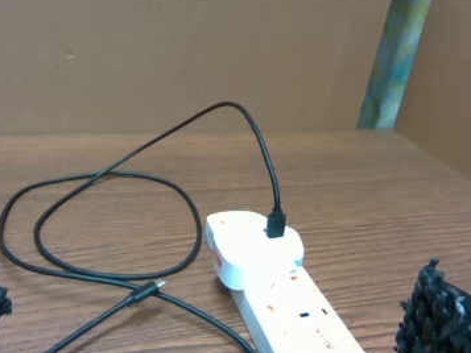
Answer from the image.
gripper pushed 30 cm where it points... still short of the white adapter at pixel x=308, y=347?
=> no
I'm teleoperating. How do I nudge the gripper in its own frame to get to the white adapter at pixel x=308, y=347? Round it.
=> You'd move 7 cm to the right, 17 cm down and 13 cm forward.
